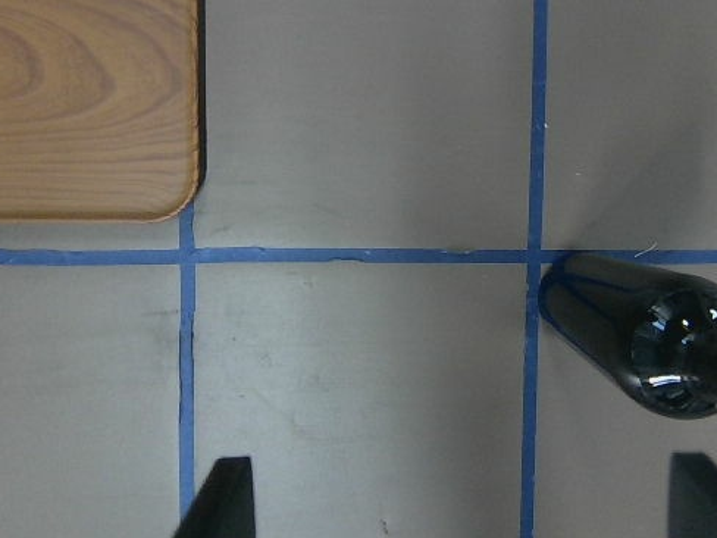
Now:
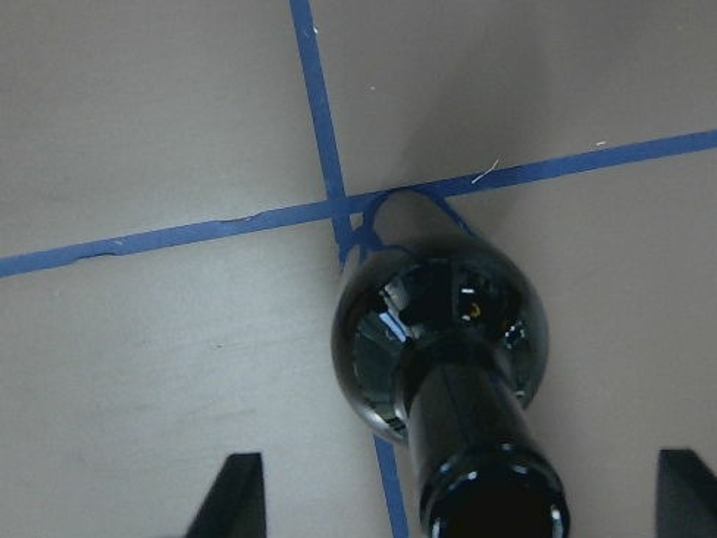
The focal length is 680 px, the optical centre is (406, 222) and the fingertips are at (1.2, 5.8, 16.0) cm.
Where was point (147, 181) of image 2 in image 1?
[400, 211]
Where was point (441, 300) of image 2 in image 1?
[696, 314]
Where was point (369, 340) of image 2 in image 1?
[644, 337]
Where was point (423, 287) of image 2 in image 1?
[680, 306]
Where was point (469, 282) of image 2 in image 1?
[711, 305]
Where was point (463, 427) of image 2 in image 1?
out of view
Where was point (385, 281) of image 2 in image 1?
[651, 303]
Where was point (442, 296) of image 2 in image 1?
[697, 311]
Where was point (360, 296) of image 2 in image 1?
[635, 312]
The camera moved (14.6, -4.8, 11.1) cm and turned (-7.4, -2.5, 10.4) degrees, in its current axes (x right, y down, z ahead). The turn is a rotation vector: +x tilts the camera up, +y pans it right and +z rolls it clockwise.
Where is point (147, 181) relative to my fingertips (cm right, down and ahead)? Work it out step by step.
In image 1: (400, 211)
Lens distortion: small
Corrected for the turn = (400, 211) rotated by (7.4, 2.5, -10.4) degrees = (420, 121)
Disparity in x = 420 - 147 = 273 px
Pixels from centre = 420 - 406 = 14 px
Depth = (focal length · move right - pixels from centre · move ahead) / disparity = (680 · 14.6 - 14 · 11.1) / 273 = (9928 - 155.4) / 273 = 9772.6 / 273 = 35.8 cm
Right of the camera = (x - centre x) · depth / focal length = (147 - 406) · 35.8 / 680 = -13.6 cm
Down from the camera = (y - centre y) · depth / focal length = (181 - 222) · 35.8 / 680 = -2.2 cm
From the fingertips = (right, down, depth) - fingertips = (-13.6, -2.2, 35.8) - (1.2, 5.8, 16.0) = (-14.8, -8.0, 19.8) cm
Between the fingers? no
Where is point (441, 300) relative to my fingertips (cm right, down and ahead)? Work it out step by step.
In image 1: (696, 314)
Lens distortion: small
Corrected for the turn = (696, 314) rotated by (7.4, 2.5, -10.4) degrees = (734, 170)
Disparity in x = 734 - 441 = 293 px
Pixels from centre = 734 - 406 = 328 px
Depth = (focal length · move right - pixels from centre · move ahead) / disparity = (680 · 14.6 - 328 · 11.1) / 293 = (9928 - 3640.8) / 293 = 6287.2 / 293 = 21.5 cm
Right of the camera = (x - centre x) · depth / focal length = (441 - 406) · 21.5 / 680 = 1.1 cm
Down from the camera = (y - centre y) · depth / focal length = (300 - 222) · 21.5 / 680 = 2.5 cm
From the fingertips = (right, down, depth) - fingertips = (1.1, 2.5, 21.5) - (1.2, 5.8, 16.0) = (-0.1, -3.3, 5.5) cm
Between the fingers? no
